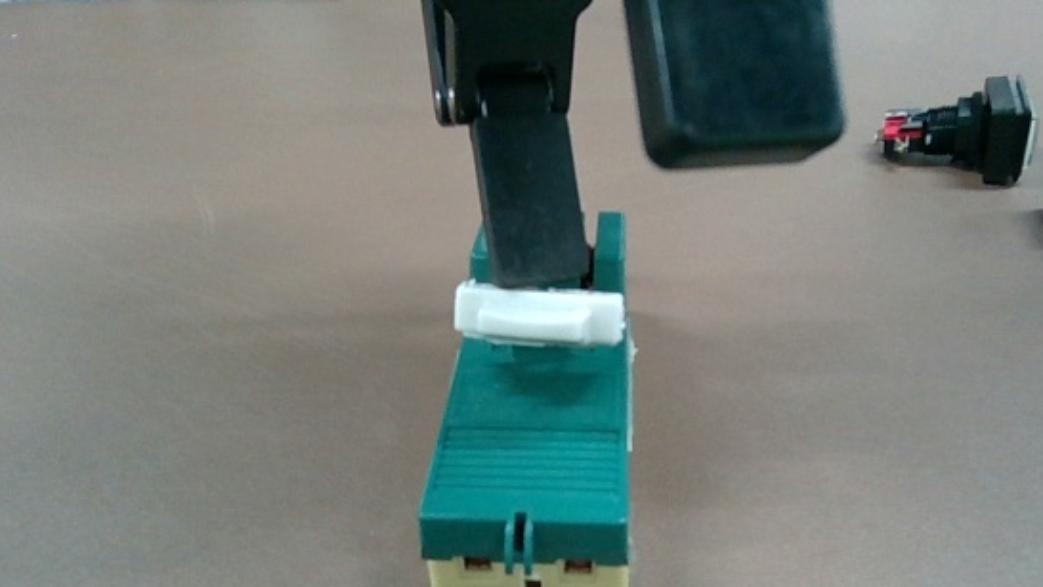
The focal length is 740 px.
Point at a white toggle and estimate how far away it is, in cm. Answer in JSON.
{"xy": [535, 314], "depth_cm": 16.7}
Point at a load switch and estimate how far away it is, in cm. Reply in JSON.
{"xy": [528, 473], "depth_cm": 15.7}
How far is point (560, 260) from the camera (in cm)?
17.2
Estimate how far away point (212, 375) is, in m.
0.23
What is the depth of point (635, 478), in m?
0.20
